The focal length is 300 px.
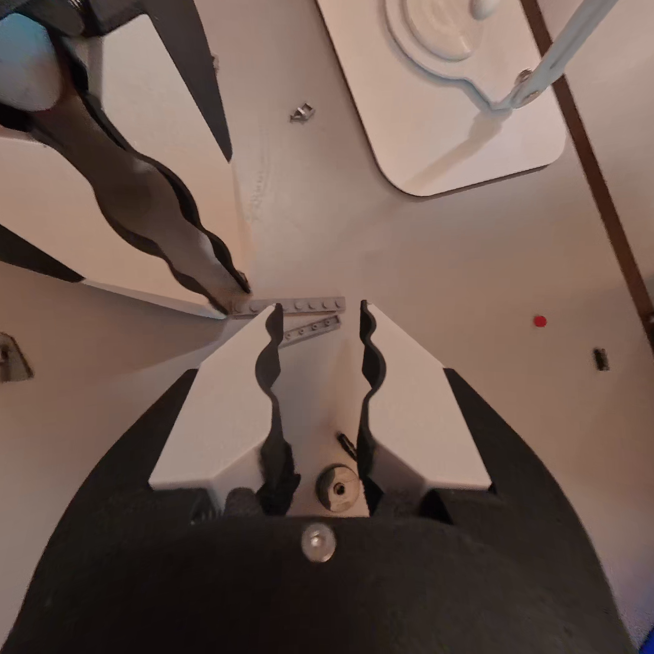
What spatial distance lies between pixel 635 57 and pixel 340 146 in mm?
313

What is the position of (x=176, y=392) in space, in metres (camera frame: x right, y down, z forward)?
(-0.042, 0.018, 0.082)

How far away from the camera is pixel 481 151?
0.710 feet

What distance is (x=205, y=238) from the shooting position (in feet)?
0.531

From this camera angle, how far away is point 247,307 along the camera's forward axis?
162mm

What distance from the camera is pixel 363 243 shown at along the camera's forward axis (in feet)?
0.614

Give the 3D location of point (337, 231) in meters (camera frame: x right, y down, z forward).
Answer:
(0.006, -0.058, 0.184)

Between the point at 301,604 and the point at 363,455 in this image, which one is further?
the point at 363,455

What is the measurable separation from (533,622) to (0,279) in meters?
0.211

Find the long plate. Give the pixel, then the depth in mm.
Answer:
(312, 304), 171 mm

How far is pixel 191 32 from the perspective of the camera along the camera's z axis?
3.40 inches

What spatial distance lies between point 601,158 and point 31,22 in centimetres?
35.3

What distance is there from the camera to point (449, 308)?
0.198 m

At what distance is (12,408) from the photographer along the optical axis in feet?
0.426

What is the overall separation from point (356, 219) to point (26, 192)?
0.492 feet

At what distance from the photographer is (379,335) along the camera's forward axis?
4.29 inches

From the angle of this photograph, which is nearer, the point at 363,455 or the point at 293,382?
the point at 363,455

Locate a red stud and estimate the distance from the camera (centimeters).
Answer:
(540, 321), 21.3 centimeters

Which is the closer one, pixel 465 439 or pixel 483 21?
pixel 465 439

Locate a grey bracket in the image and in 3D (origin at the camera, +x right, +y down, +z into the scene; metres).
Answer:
[2, 358], at (-0.141, 0.014, 0.127)

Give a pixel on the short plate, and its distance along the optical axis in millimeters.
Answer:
[312,327], 170 millimeters
